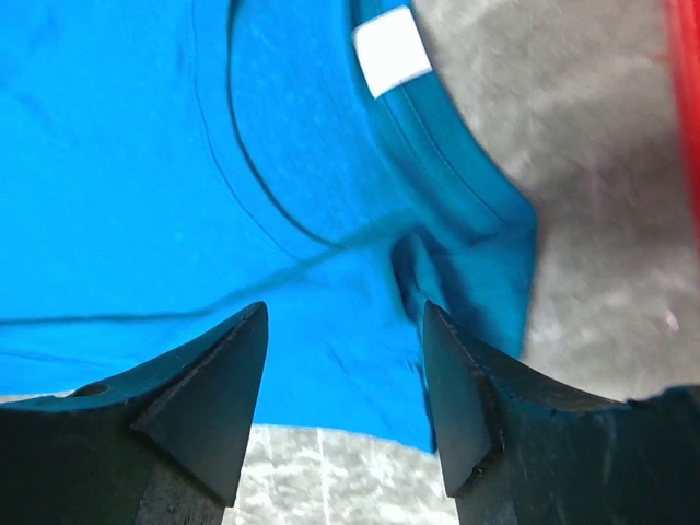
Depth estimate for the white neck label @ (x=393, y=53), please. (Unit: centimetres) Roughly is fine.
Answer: ~16 centimeters
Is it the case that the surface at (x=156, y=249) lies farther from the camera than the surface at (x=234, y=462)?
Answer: Yep
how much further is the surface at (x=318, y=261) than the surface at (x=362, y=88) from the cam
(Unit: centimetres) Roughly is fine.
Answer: ~4 centimeters
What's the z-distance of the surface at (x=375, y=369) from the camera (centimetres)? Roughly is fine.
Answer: ~22 centimeters
